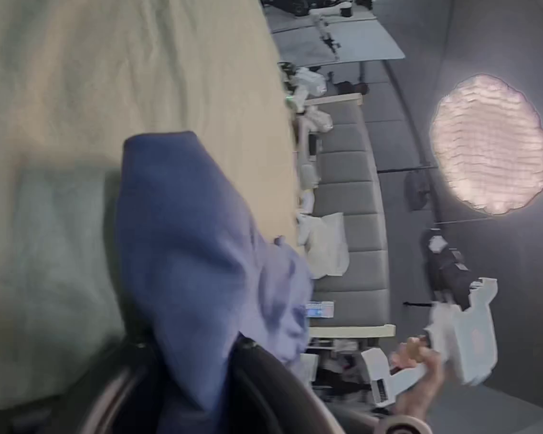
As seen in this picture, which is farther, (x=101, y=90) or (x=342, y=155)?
(x=342, y=155)

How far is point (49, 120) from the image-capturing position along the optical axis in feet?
0.216

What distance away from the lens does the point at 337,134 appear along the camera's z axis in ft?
4.308

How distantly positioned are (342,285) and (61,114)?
3.718ft

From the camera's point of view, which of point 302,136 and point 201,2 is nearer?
point 201,2

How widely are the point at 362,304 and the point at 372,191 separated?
491mm

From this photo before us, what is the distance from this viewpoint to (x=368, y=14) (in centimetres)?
292.5

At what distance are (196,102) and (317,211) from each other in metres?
1.060

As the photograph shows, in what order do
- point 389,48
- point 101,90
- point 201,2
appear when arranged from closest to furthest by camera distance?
point 101,90, point 201,2, point 389,48

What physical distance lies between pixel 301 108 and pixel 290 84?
14.3 centimetres

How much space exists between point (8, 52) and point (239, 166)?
10.21 inches

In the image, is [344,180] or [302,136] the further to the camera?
[344,180]

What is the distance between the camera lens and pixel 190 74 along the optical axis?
0.186 metres

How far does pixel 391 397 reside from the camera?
0.302 meters

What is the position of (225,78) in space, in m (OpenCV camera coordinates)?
(-0.045, -0.158, 0.279)

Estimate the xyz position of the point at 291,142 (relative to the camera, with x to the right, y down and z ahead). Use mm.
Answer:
(83, -279, 1007)

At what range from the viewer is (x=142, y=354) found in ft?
0.239

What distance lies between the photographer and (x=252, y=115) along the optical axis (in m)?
0.399

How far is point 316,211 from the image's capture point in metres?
1.219

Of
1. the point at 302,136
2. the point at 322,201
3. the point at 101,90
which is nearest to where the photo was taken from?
the point at 101,90

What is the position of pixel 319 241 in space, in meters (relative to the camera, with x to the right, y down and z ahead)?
(0.188, 0.092, 1.054)

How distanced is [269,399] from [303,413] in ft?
0.035

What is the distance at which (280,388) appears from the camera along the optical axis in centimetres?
6.8
